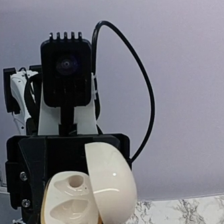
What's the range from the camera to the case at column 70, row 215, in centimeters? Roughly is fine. The depth is 8 centimeters.
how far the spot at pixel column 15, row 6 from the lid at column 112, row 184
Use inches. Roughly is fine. 27 inches
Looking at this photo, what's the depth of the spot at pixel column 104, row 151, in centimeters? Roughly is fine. 10 centimeters, roughly.
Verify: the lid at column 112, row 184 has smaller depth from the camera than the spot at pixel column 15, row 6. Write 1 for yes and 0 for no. 1
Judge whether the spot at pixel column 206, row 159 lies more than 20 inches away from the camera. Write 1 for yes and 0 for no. 1
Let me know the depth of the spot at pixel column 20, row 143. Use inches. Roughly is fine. 6 inches.
